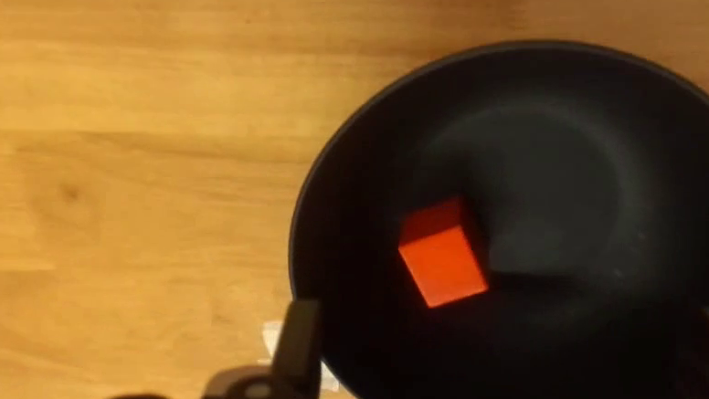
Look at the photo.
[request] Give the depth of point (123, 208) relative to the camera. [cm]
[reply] 33.0 cm
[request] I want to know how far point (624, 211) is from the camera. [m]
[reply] 0.283 m
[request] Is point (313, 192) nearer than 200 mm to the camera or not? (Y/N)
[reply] N
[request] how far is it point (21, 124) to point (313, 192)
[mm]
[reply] 164 mm
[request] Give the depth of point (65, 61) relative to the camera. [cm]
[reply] 30.2 cm
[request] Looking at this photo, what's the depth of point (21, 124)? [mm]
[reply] 319 mm
